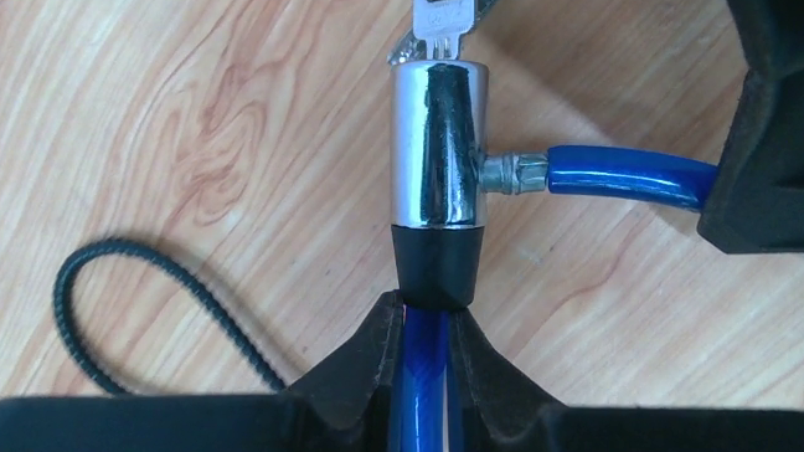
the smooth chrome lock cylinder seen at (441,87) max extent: 3.8 cm
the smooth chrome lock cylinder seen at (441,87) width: 2.2 cm
